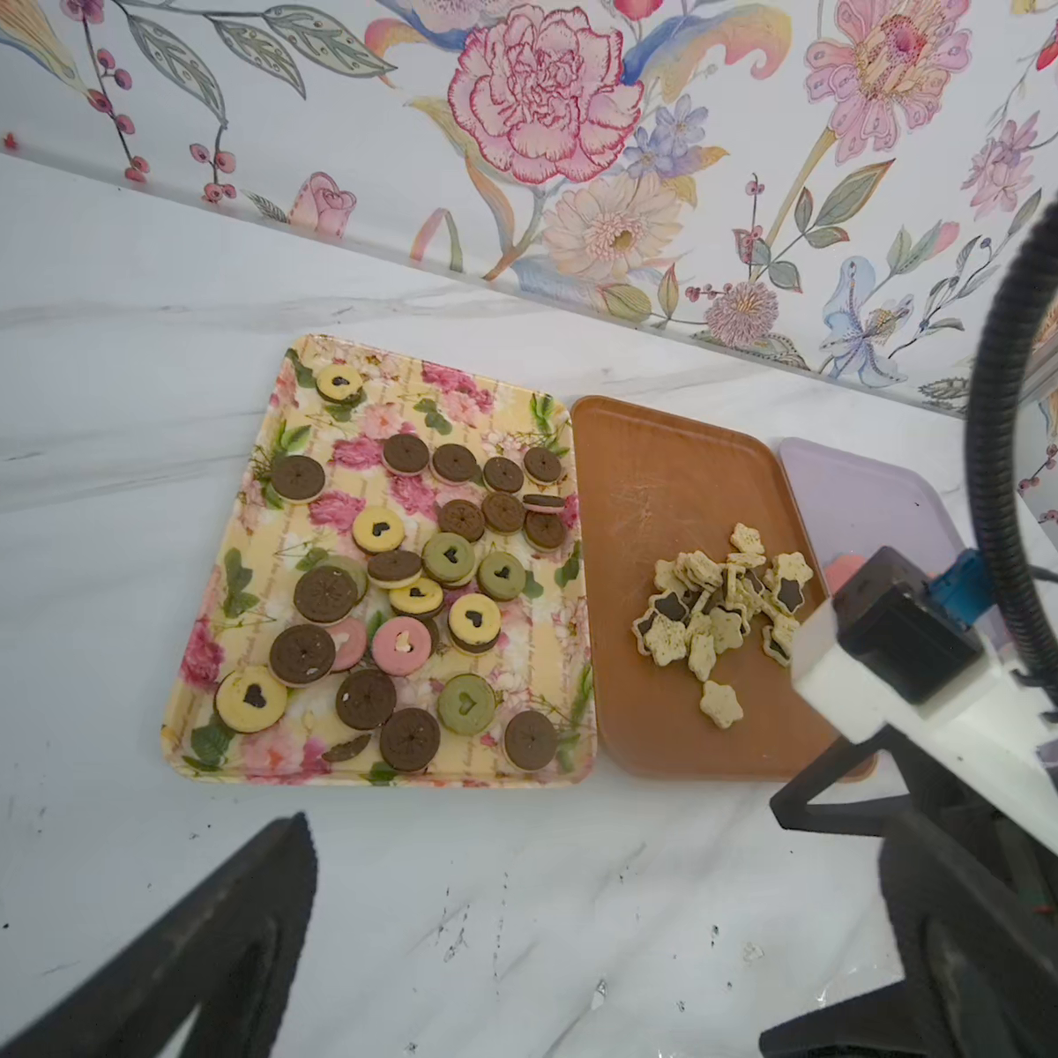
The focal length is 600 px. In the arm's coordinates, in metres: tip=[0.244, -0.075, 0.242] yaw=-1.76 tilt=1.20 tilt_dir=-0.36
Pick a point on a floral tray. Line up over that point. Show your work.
Floral tray: at (274, 752)
Going straight down, the gripper lands at: (396, 977)
Error right in the picture: about -0.076 m
Error up in the picture: about 0.081 m
Picture right, in the arm's axes = (cos(yaw), sin(yaw)) = (cos(-1.76), sin(-1.76)) = (-0.188, -0.982)
Picture up, in the arm's axes = (-sin(yaw), cos(yaw)) = (0.982, -0.188)
Move = error right * picture right + error up * picture up = -0.076 * (-0.188, -0.982) + 0.081 * (0.982, -0.188) = (0.094, 0.059) m
New position = tip + move = (0.244, -0.075) + (0.094, 0.059) = (0.338, -0.016) m
Distance to move = sqrt(0.094^2 + 0.059^2) = 0.111 m
Lined up before moving (within 0.02 m)? 0.111 >= 0.02, so no
